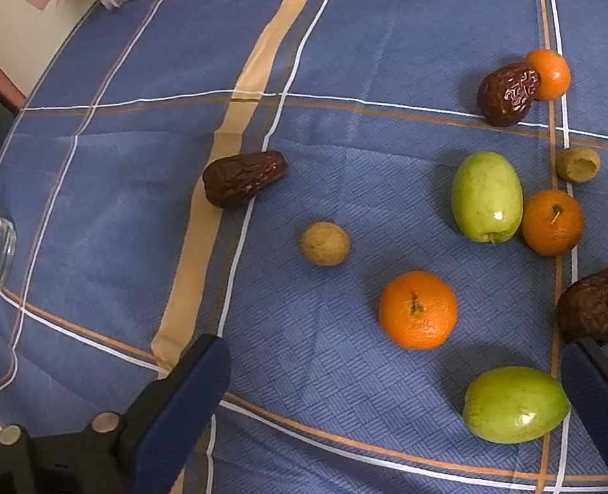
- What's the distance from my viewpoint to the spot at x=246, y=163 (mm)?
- It's 244 mm away.
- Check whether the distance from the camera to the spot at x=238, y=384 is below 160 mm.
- no
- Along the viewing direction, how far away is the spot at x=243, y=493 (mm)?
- The spot at x=243, y=493 sits about 197 mm away.
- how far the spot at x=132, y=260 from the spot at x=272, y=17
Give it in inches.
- About 9 in.
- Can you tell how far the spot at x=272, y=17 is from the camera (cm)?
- The spot at x=272, y=17 sits about 32 cm away.
